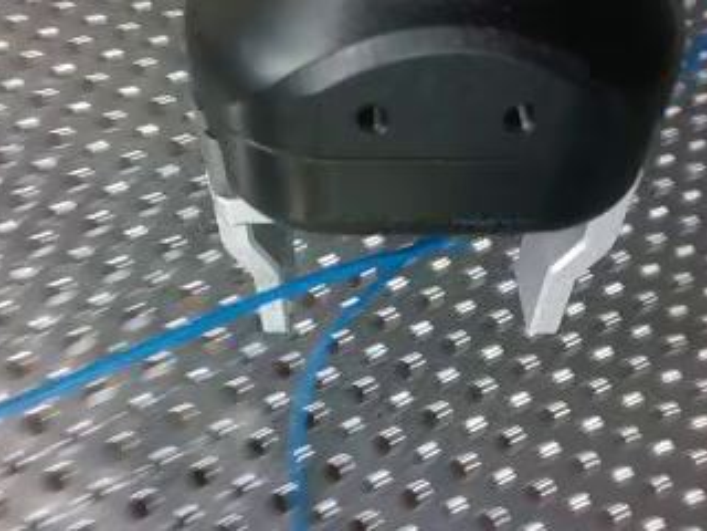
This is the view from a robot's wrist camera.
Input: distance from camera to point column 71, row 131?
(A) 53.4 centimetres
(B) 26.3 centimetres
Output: B
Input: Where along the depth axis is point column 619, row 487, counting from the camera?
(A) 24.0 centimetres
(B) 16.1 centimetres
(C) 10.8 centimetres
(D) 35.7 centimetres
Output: A
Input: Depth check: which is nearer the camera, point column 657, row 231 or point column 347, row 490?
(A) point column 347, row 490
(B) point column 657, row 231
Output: A
